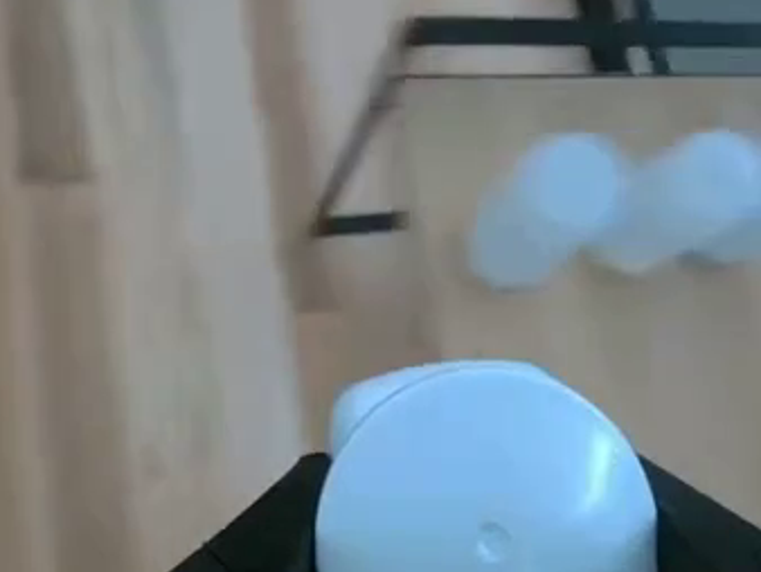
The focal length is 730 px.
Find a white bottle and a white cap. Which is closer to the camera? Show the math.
White bottle: pixel (545, 210), depth ≈ 21.5 cm
White cap: pixel (487, 505), depth ≈ 8.2 cm
Depths: 8.2 < 21.5
Closer to the camera: white cap
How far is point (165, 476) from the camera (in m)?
0.366
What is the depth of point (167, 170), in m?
0.403
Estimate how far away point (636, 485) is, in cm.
8.4
